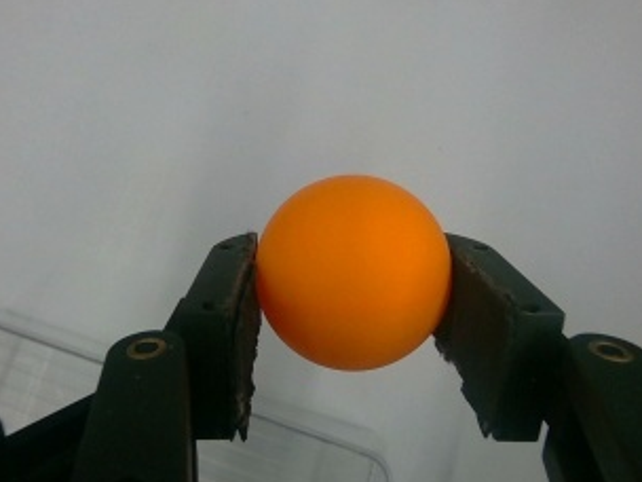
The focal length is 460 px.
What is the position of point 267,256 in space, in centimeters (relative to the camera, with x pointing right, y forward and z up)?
(-1.0, 8.2, -0.3)

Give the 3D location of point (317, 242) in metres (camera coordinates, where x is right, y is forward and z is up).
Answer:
(-0.001, 0.077, 0.000)

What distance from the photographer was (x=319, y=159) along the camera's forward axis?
291 millimetres

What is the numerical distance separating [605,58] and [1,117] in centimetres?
41.2

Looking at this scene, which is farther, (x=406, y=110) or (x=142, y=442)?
(x=406, y=110)

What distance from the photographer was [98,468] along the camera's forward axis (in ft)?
0.140

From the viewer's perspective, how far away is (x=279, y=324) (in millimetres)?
81

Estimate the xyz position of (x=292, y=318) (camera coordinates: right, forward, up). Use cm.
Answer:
(-0.5, 7.9, -1.3)

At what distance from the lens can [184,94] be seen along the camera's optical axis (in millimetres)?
314

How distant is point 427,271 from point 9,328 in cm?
30.2

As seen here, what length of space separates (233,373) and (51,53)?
14.41 inches

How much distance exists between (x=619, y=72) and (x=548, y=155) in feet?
0.229

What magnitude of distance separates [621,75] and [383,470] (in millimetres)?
271

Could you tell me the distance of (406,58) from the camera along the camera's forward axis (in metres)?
0.301

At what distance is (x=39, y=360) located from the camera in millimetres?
278

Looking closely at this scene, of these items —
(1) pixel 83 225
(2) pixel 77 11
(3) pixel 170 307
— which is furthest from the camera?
(2) pixel 77 11

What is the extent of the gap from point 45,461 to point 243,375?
28 mm

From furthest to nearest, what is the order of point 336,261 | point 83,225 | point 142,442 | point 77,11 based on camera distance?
point 77,11 > point 83,225 > point 336,261 > point 142,442

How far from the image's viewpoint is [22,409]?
27.2 cm

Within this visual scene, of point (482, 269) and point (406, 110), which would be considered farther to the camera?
point (406, 110)

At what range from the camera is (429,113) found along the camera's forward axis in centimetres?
29.0

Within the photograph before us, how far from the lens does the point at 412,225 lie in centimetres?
8.0
